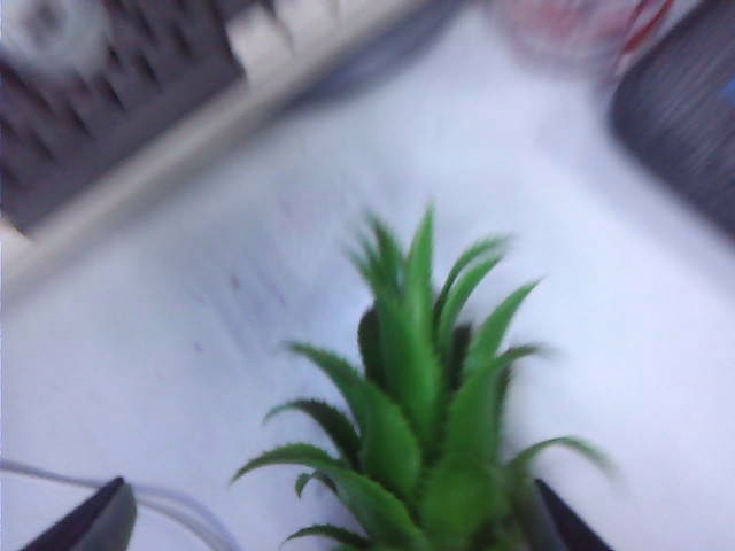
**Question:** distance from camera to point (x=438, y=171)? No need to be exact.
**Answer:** Roughly 9 in

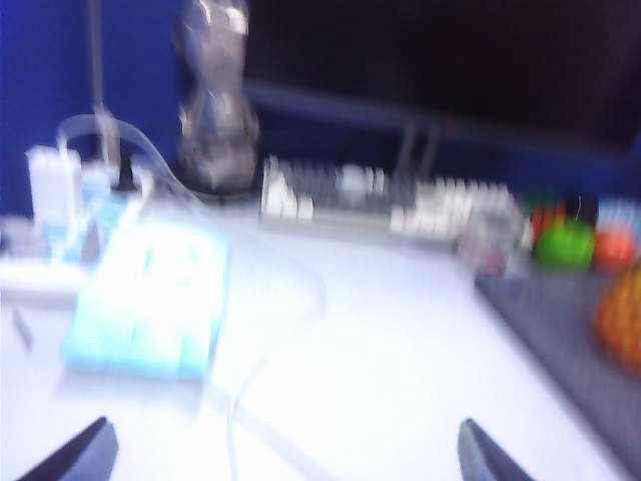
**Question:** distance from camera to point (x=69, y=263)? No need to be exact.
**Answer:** Roughly 18 in

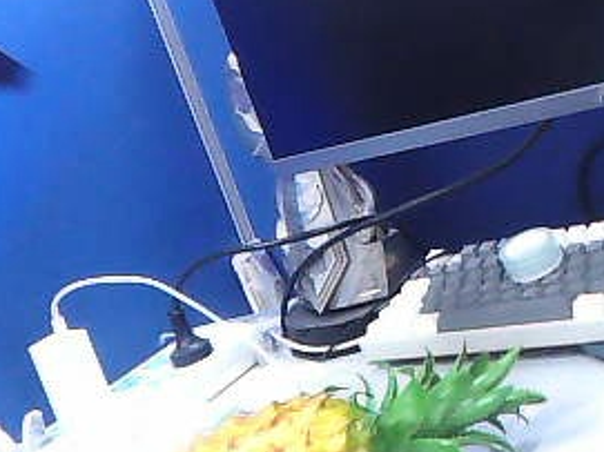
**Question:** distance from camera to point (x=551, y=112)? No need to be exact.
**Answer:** Roughly 28 in

